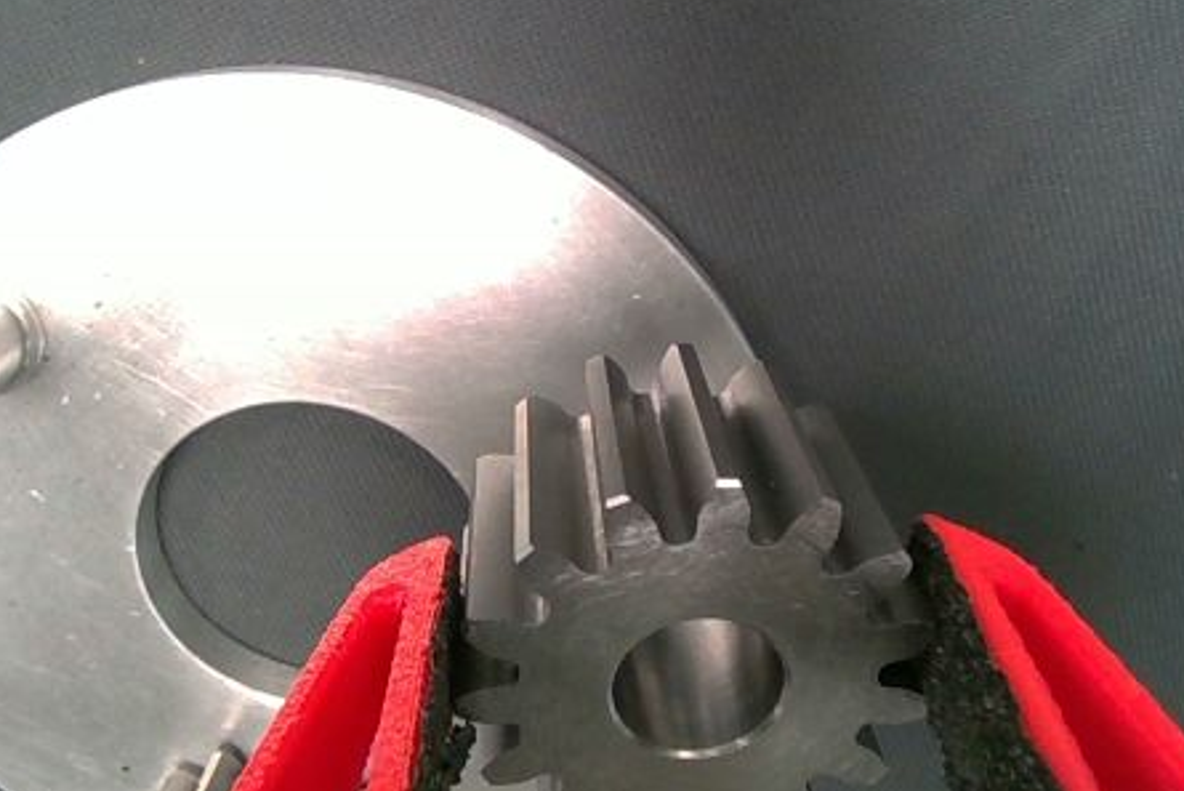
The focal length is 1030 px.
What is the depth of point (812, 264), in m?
0.135
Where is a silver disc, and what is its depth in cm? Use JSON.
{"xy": [224, 243], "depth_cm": 12.9}
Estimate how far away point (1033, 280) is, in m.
0.135
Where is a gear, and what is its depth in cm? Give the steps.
Location: (722, 579)
Endpoints: (467, 591), (919, 606)
Size in the image = √((919 - 467)² + (606 - 591)²) = 452 px
Real size ≈ 3.8 cm
Depth = focal length · real size / size in the image = 1030 · 3.8 / 452 = 8.7 cm
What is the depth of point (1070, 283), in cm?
13.5
